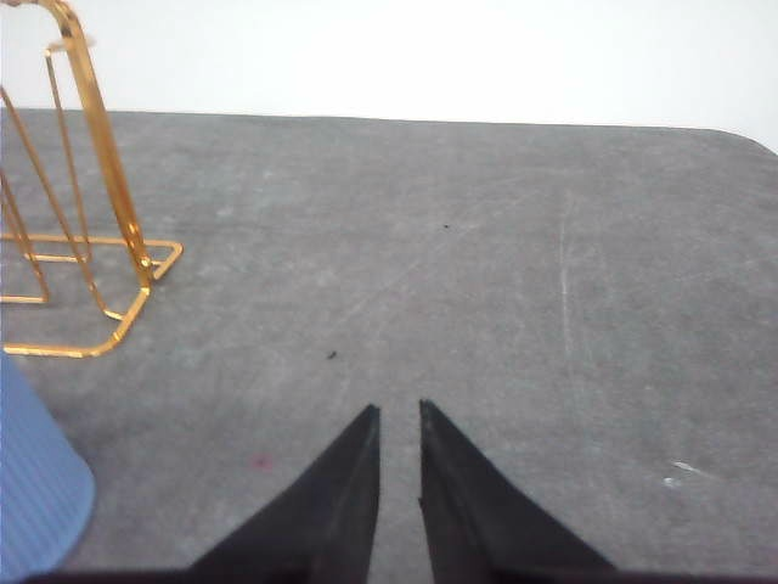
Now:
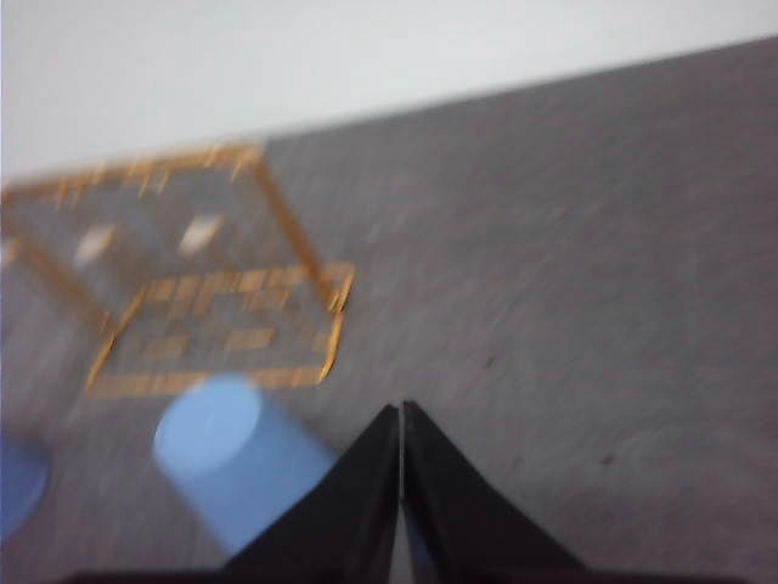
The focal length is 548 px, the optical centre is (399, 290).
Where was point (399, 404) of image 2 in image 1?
[202, 389]
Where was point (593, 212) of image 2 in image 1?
[472, 228]
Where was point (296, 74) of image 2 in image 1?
[173, 52]
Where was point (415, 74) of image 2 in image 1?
[306, 84]
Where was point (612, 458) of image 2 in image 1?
hidden
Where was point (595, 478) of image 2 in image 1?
hidden
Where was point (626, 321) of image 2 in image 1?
[496, 329]
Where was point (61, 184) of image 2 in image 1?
out of view
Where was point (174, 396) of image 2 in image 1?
out of view
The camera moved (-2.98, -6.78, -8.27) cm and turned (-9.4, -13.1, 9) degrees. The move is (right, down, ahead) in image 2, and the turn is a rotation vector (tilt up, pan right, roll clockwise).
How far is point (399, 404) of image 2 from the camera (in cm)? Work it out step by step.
In image 1: (202, 389)
Lens distortion: small
With the camera's turn undone = (202, 389) rotated by (9.4, 13.1, -9) degrees = (347, 313)
Shift in y = 313 - 404 = -91 px
Pixels from centre = 313 - 290 = 23 px
Depth = (focal length * move down - pixels from centre * move ahead) / shift = (548 * (-6.78) - 23 * (-8.27)) / (-91) = (-3715.44 - (-190.21)) / (-91) = -3525.23 / (-91) = 38.7 cm
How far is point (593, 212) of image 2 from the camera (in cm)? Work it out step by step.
In image 1: (472, 228)
Lens distortion: small
With the camera's turn undone = (472, 228) rotated by (9.4, 13.1, -9) degrees = (591, 105)
Shift in y = 105 - 212 = -107 px
Pixels from centre = 105 - 290 = -185 px
Depth = (focal length * move down - pixels from centre * move ahead) / shift = (548 * (-6.78) - (-185) * (-8.27)) / (-107) = (-3715.44 - 1529.95) / (-107) = -5245.39 / (-107) = 49.0 cm
